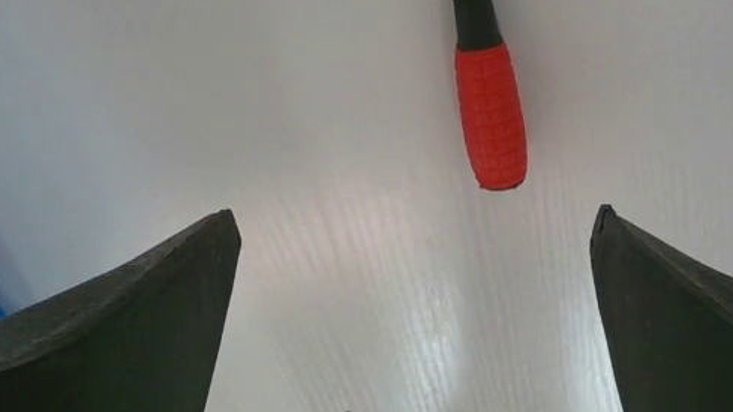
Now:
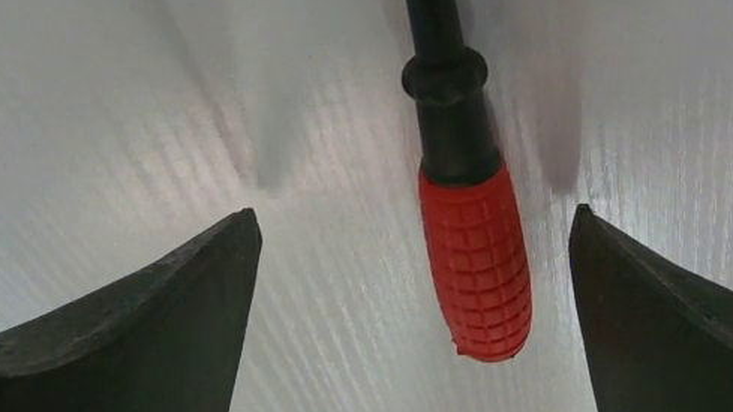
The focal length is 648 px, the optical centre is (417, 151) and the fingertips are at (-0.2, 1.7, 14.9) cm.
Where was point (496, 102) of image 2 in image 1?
[500, 9]
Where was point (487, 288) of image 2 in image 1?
[497, 122]
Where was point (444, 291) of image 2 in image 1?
[468, 125]
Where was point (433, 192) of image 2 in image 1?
[464, 56]
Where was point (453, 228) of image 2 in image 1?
[476, 78]
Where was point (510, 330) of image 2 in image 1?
[512, 160]
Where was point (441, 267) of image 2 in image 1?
[467, 107]
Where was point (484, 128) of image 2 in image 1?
[492, 16]
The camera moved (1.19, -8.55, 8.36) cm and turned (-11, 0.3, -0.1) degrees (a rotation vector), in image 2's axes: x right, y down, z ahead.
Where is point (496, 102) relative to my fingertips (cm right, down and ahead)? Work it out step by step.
Same point in image 1: (500, 9)
Lens distortion: small
With the camera's turn undone = (500, 9) rotated by (11, -0.3, 0.1) degrees = (502, -129)
Disparity in y = -129 - 102 = -231 px
Pixels from centre = -129 - 151 = -280 px
Depth = (focal length × move down - pixels from centre × move ahead) / disparity = (648 × (-8.55) - (-280) × 8.36) / (-231) = (-5540.4 - (-2340.8)) / (-231) = -3199.6 / (-231) = 13.9 cm
Right of the camera = (x - centre x) × depth / focal length = (496 - 417) × 13.9 / 648 = 1.7 cm
Down from the camera = (y - centre y) × depth / focal length = (102 - 151) × 13.9 / 648 = -1.1 cm
From the fingertips = (right, down, depth) - fingertips = (1.7, -1.1, 13.9) - (-0.2, 1.7, 14.9) = (1.9, -2.8, -1.0) cm
Would closing now pinch that exact spot? no
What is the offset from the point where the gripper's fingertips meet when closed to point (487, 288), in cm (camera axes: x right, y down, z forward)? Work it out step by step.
Same point in image 1: (497, 122)
Lens distortion: small
With the camera's turn undone = (497, 122) rotated by (11, -0.3, 0.1) degrees = (496, -5)
Disparity in y = -5 - 288 = -293 px
Pixels from centre = -5 - 151 = -156 px
Depth = (focal length × move down - pixels from centre × move ahead) / disparity = (648 × (-8.55) - (-156) × 8.36) / (-293) = (-5540.4 - (-1304.16)) / (-293) = -4236.24 / (-293) = 14.5 cm
Right of the camera = (x - centre x) × depth / focal length = (487 - 417) × 14.5 / 648 = 1.6 cm
Down from the camera = (y - centre y) × depth / focal length = (288 - 151) × 14.5 / 648 = 3.1 cm
From the fingertips = (right, down, depth) - fingertips = (1.6, 3.1, 14.5) - (-0.2, 1.7, 14.9) = (1.8, 1.4, -0.4) cm
Would closing now pinch that exact spot? yes
